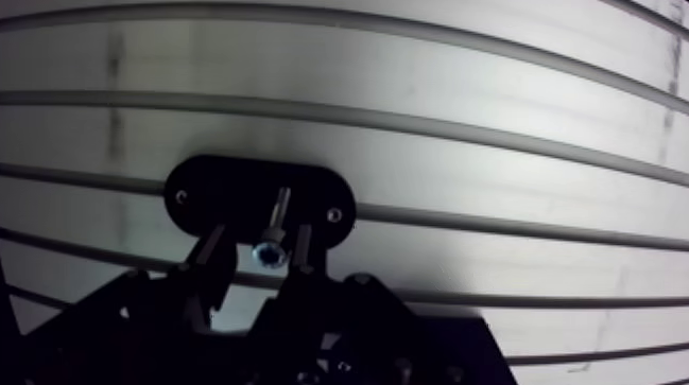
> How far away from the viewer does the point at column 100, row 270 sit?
23.0 centimetres
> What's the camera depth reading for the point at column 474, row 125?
20.8 centimetres
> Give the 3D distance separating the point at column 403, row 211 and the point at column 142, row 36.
17.6 centimetres
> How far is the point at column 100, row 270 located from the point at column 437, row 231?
21.5 centimetres
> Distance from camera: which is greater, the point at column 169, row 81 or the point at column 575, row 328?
the point at column 575, row 328
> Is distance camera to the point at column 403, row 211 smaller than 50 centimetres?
yes
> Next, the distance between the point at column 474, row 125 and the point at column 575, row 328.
17.0 centimetres
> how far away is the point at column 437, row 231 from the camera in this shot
22.4 centimetres
